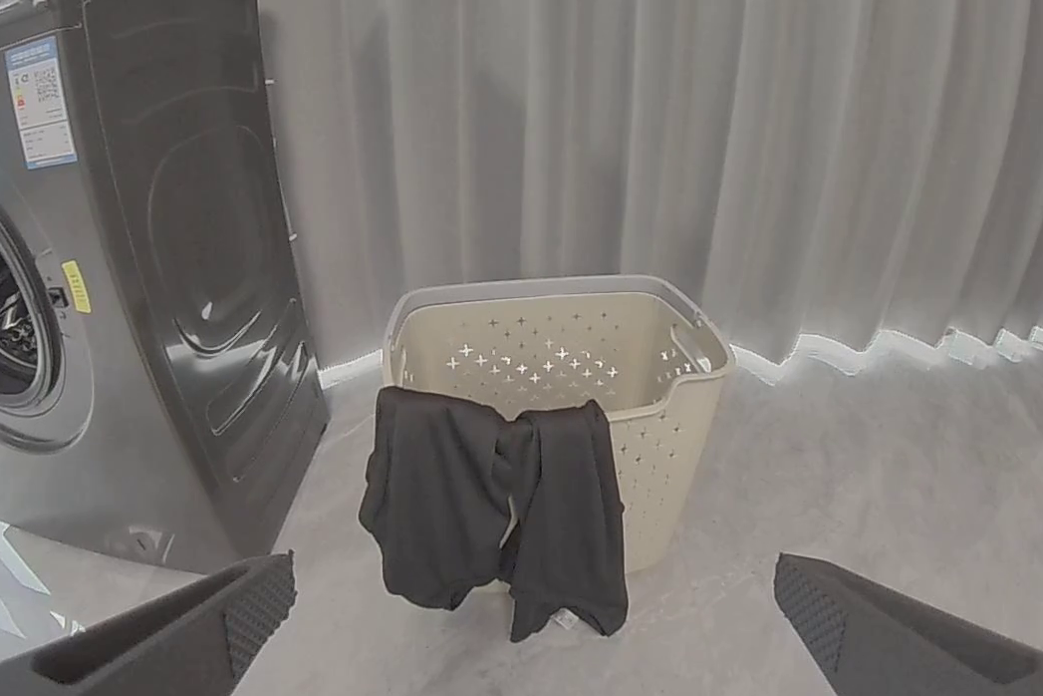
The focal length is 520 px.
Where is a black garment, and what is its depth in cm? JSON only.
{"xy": [470, 501], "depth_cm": 50.1}
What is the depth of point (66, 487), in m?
0.550
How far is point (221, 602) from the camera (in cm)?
7.1
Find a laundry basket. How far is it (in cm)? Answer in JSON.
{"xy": [623, 341], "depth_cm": 76.0}
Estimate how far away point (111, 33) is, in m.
0.360
